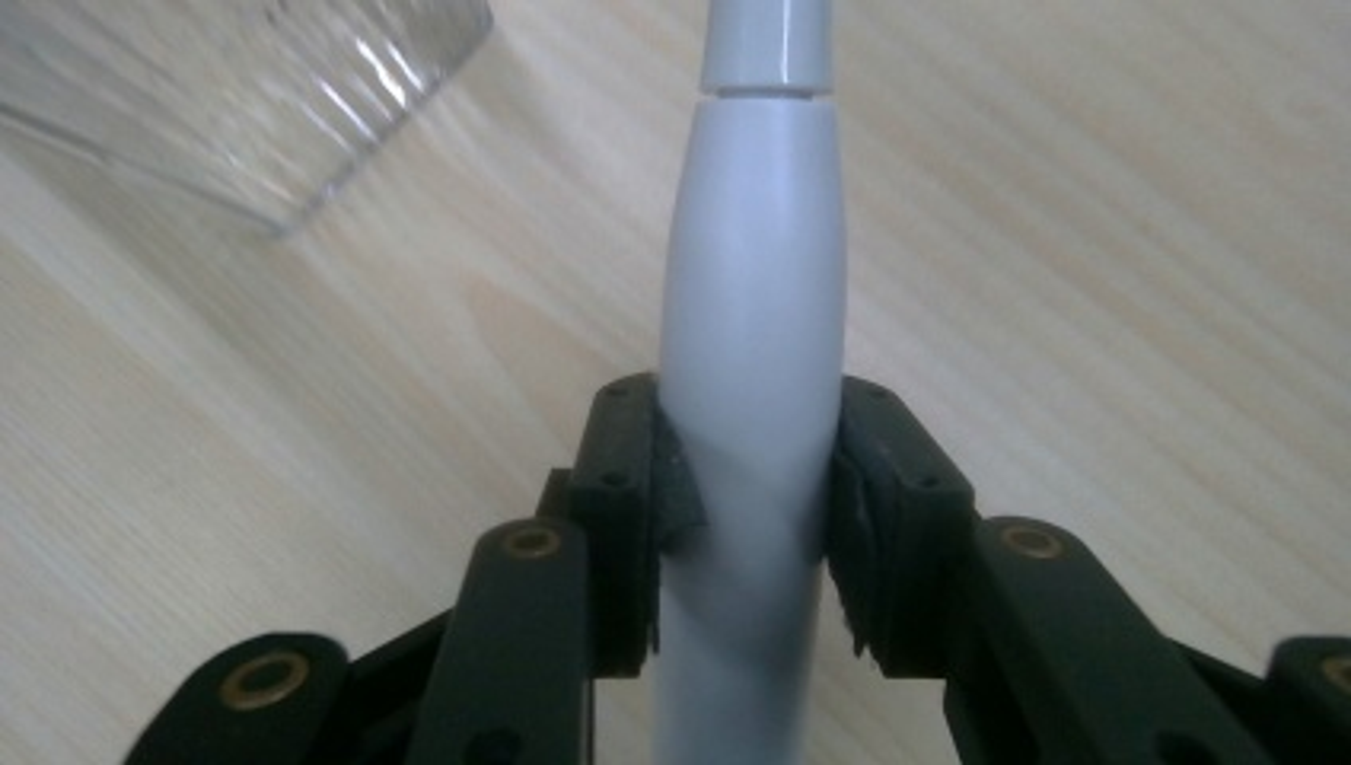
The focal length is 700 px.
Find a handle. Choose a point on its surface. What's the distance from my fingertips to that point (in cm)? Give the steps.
Where the fingertips would meet: pixel (729, 422), depth ≈ 11.2 cm
Handle: pixel (753, 272), depth ≈ 8.2 cm
Ahead = object depth - fingertip depth = 8.2 - 11.2 = -3.0 cm
Right of the fingertips ≈ 0.1 cm
Down from the fingertips ≈ -1.9 cm
Total distance = sqrt(ahead^2 + right^2 + down^2) = sqrt((-3.0)^2 + 0.1^2 + (-1.9)^2) = 3.6 cm
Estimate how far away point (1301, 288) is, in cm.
16.8
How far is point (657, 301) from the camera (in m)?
0.168
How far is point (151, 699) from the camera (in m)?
0.162
